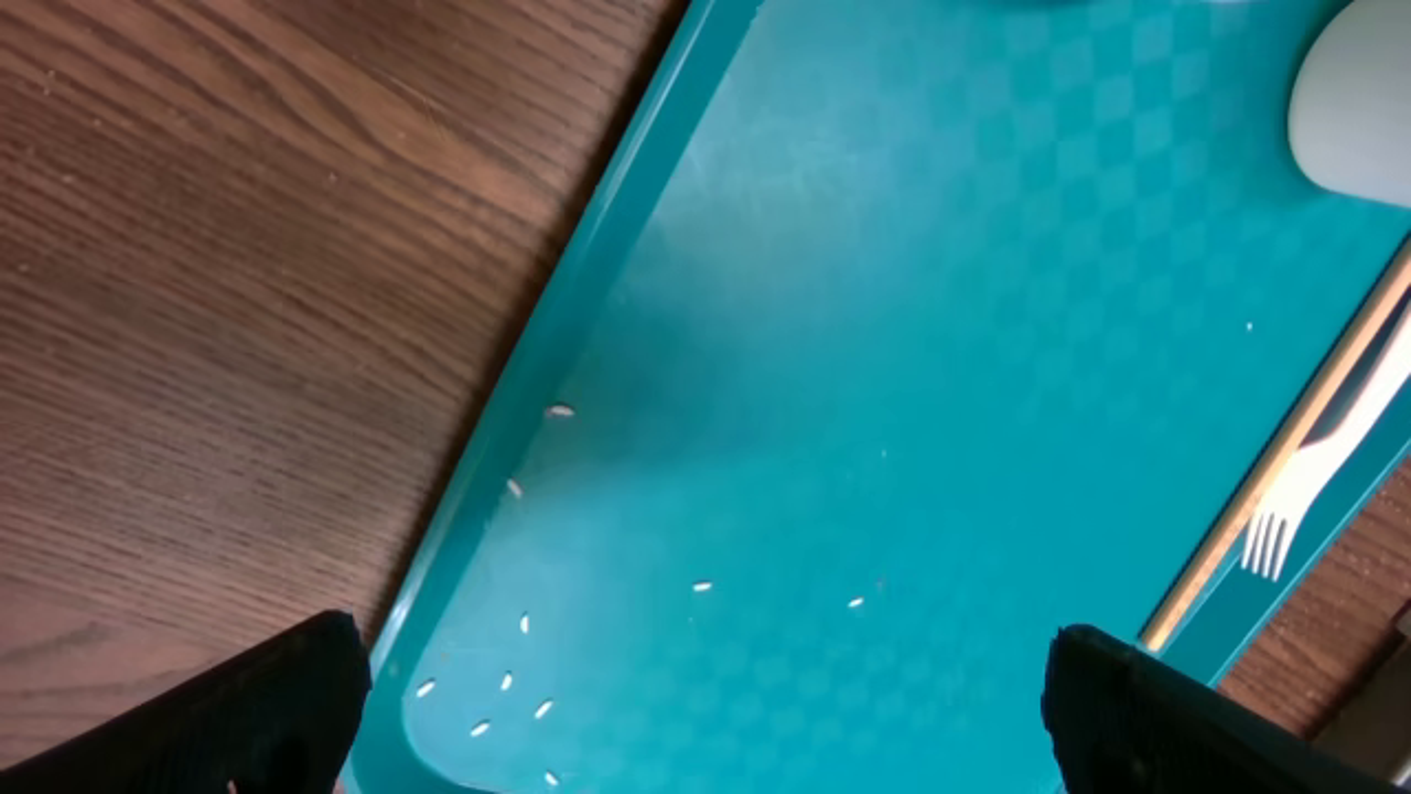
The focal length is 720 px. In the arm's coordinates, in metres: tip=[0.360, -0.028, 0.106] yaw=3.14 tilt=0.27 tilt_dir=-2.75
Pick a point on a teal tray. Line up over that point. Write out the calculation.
Teal tray: at (962, 283)
Where the gripper would land: (603, 386)
Gap right in the image: about 0.106 m
Gap up in the image: about 0.024 m
Image right, in the arm's axes = (cos(yaw), sin(yaw)) = (cos(3.14), sin(3.14)) = (-1.000, 0.002)
Image up, in the arm's axes = (-sin(yaw), cos(yaw)) = (-0.002, -1.000)
Move = gap right * image right + gap up * image up = 0.106 * (-1.000, 0.002) + 0.024 * (-0.002, -1.000) = (-0.106, -0.024) m
Target = tip + move = (0.360, -0.028) + (-0.106, -0.024) = (0.254, -0.052) m
Length of the move = sqrt((-0.106)^2 + (-0.024)^2) = 0.109 m
Lined up to begin with (within 0.02 m)? 0.109 >= 0.02, so no
